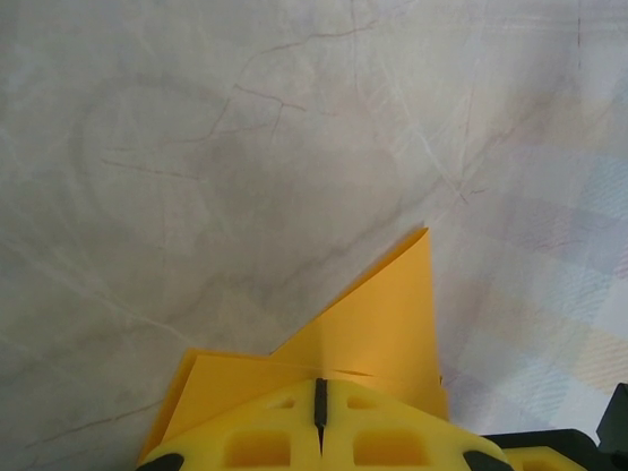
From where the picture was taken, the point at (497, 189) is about 12.6 cm away.
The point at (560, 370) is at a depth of 26.5 cm.
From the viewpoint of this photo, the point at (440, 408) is 14.4 cm away.
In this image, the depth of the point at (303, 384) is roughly 8.6 cm.
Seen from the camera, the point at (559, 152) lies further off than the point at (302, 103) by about 8.2 cm.
